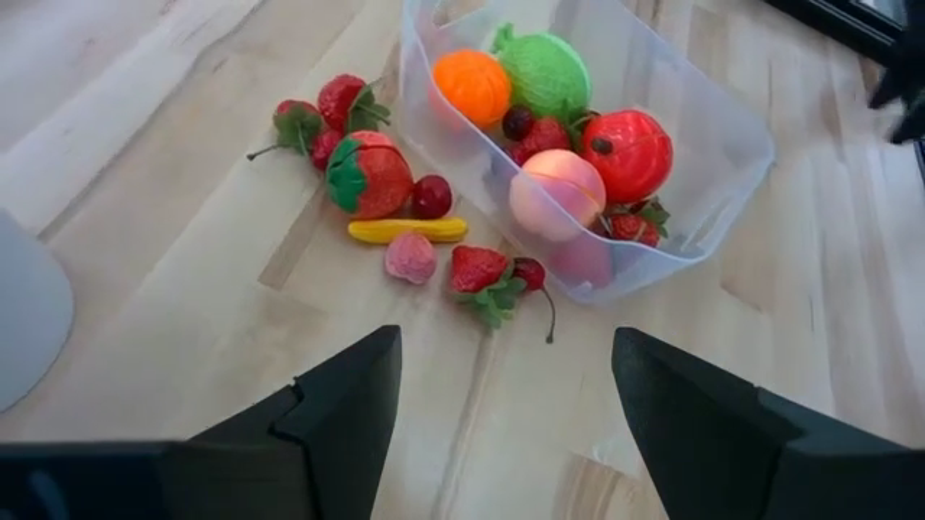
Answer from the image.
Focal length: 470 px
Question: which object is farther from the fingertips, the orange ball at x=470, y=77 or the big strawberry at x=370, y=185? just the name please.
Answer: orange ball

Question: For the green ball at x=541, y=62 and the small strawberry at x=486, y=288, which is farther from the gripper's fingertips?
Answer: green ball

